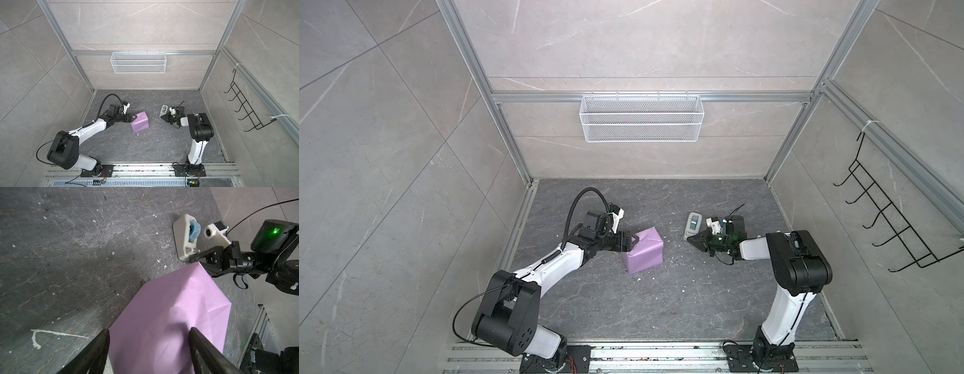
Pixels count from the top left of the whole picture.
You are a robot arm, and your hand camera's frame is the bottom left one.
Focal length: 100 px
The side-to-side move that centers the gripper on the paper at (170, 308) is 1.9 cm right.
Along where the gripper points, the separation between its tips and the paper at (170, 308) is 0.9 cm.
